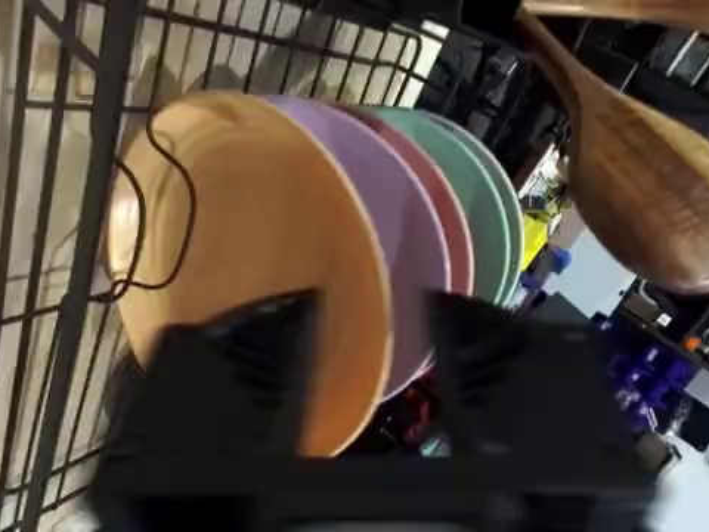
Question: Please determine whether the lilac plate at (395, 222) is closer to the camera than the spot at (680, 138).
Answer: No

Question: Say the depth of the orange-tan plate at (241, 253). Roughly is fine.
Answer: About 27 centimeters from the camera.

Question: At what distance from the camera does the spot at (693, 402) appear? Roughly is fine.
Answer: Its depth is about 382 centimeters.

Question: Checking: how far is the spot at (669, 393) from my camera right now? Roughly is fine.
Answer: I'd estimate 387 centimeters.

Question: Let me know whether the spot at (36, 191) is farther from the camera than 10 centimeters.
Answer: Yes

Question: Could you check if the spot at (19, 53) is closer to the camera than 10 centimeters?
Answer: No

